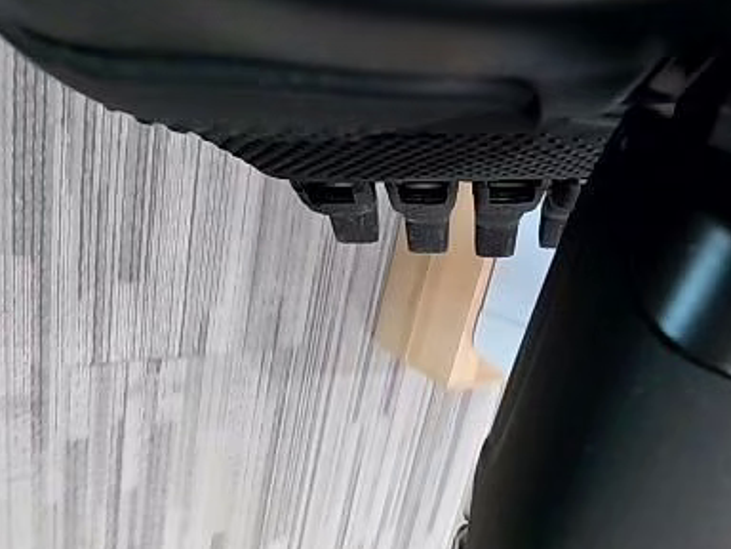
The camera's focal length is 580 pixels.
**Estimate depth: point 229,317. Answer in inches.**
31.1

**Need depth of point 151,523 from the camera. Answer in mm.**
850

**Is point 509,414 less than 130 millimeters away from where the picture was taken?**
yes

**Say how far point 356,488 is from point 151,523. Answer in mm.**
366

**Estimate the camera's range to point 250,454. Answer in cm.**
90.1

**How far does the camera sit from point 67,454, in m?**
0.740

